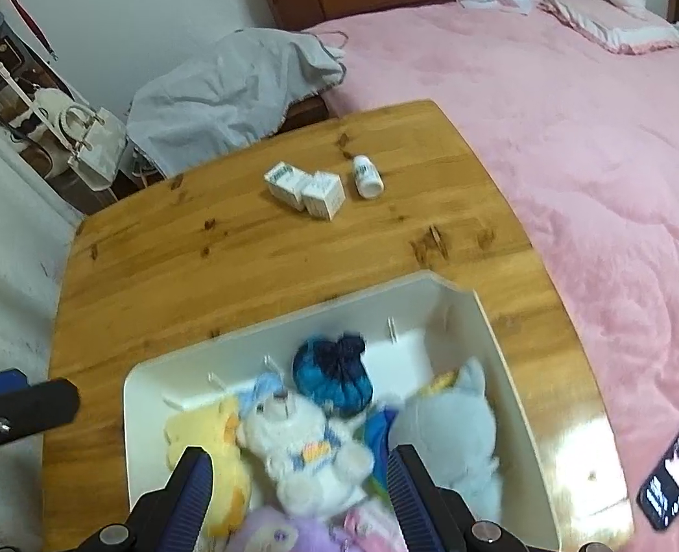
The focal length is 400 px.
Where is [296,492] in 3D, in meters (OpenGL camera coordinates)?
(-0.030, -0.156, -0.258)

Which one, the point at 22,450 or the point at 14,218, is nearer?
the point at 22,450

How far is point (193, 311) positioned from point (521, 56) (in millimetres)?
1018

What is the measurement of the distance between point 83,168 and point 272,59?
0.534m

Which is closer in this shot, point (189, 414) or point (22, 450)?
point (189, 414)

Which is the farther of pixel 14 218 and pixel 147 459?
pixel 14 218

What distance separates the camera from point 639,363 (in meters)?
0.431

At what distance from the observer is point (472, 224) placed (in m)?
0.444

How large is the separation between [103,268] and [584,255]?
73.1cm

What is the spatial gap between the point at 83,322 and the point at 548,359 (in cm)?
58.7

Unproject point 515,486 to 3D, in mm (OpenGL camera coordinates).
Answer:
(133, -146, -243)

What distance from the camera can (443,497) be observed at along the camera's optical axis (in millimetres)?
83

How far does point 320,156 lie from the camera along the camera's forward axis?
1.844 ft

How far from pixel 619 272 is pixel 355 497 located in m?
0.510

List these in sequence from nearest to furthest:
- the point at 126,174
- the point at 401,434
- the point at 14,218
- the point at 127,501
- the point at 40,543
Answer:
1. the point at 401,434
2. the point at 127,501
3. the point at 40,543
4. the point at 14,218
5. the point at 126,174

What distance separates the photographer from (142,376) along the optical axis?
0.328 m

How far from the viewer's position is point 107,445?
1.225 feet

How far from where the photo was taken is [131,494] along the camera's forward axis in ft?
0.838

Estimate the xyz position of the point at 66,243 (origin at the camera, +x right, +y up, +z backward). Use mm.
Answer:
(-595, 99, -738)

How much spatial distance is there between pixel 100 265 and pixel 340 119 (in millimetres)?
438

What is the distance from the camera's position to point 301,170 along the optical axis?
55.2 cm

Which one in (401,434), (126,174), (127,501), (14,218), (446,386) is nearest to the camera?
(401,434)

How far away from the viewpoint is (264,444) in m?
0.289
